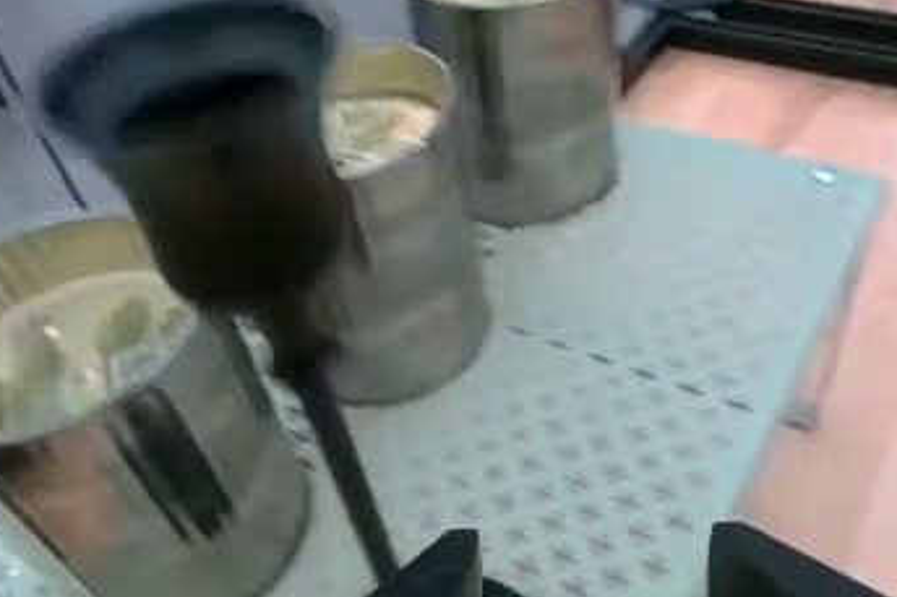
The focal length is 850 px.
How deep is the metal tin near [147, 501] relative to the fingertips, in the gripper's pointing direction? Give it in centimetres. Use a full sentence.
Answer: Looking down the gripper's axis, the fingertips are behind the metal tin near [147, 501] by 7.6 cm.
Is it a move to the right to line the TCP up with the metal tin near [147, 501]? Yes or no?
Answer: No
